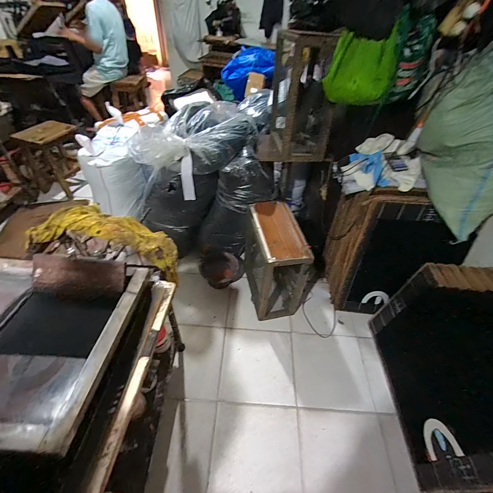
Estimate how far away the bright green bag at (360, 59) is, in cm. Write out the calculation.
Edges: (349, 31), (349, 105)
Actual span ≈ 29.8 cm
Span in the image = 105 − 31 = 74 px
Focal length ≈ 260 px
Depth = focal length × actual span ÷ span in the image = 260 × 29.8 ÷ 74 = 104.7 cm
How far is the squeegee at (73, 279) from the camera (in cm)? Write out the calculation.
Edges: (32, 273), (125, 282)
Actual span ≈ 27.4 cm
Span in the image = √((125 − 32)² + (282 − 273)²) = 93 px
Depth = focal length × actual span ÷ span in the image = 260 × 27.4 ÷ 93 = 76.6 cm
